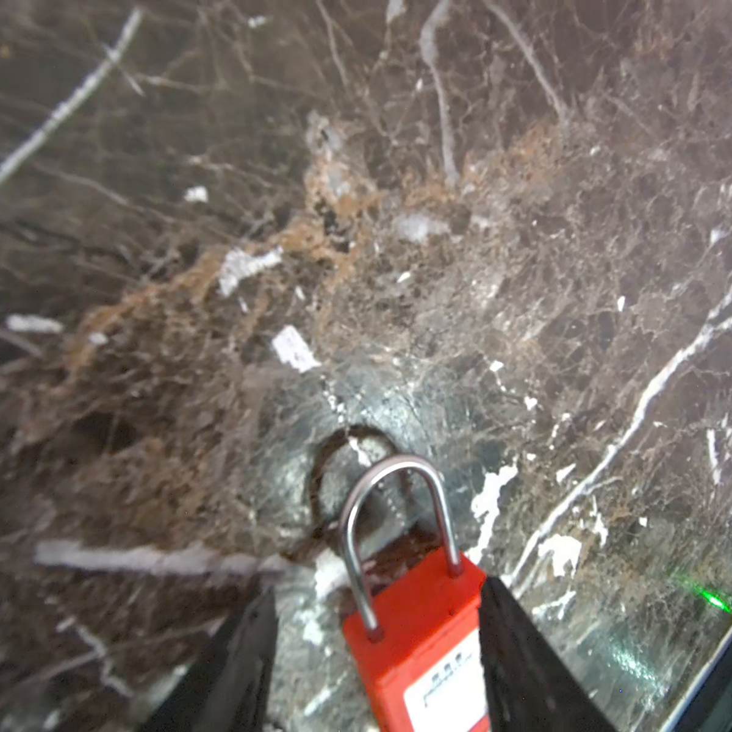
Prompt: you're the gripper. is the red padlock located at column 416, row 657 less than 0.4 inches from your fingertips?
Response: no

